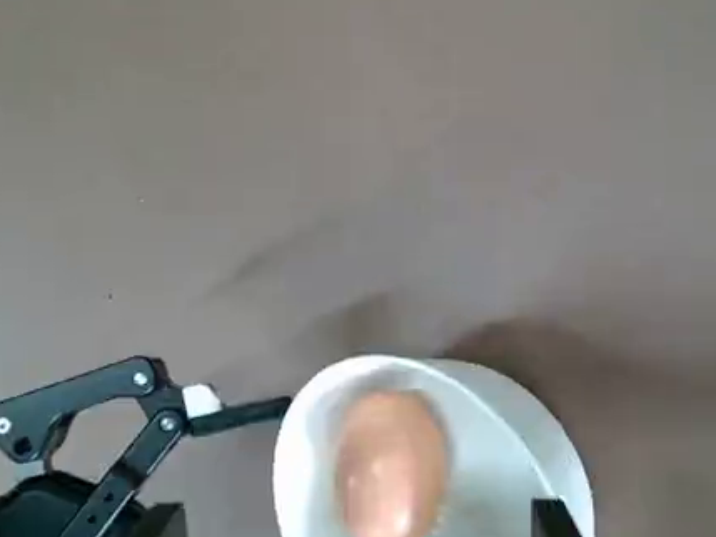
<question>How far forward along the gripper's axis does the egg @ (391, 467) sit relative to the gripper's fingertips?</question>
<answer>About 5.2 centimetres</answer>
